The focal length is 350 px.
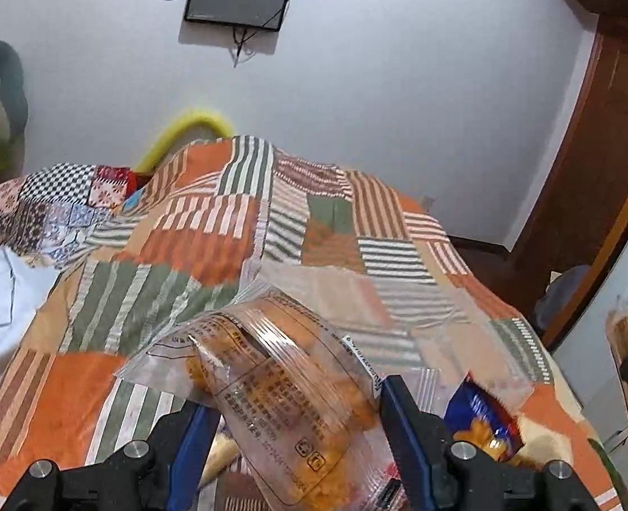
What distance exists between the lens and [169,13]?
1094mm

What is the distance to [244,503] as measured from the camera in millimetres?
187

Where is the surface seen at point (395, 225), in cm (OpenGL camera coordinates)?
(18.0, 6.8, -75.0)

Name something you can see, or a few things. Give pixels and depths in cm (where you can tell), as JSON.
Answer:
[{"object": "wooden door", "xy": [605, 156]}, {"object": "blue chip bag", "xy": [481, 421], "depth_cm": 19.2}, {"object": "patchwork quilt", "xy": [211, 246], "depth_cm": 50.8}]

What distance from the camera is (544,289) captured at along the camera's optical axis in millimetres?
1893

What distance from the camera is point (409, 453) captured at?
0.246ft

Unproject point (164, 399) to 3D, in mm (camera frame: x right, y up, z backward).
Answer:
(-125, -117, -251)

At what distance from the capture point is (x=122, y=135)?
1.327 m

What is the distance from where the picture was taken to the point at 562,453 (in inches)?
8.78

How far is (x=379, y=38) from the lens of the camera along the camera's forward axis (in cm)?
136.2

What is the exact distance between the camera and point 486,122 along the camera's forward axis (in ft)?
5.653

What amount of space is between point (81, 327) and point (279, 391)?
31.1 centimetres

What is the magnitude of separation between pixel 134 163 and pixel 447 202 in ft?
5.695

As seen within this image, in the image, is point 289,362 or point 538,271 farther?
point 538,271

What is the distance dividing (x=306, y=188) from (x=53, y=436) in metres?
0.651

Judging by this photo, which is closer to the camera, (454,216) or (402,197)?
(402,197)

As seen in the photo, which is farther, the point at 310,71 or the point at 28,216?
the point at 310,71

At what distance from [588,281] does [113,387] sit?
1534 mm
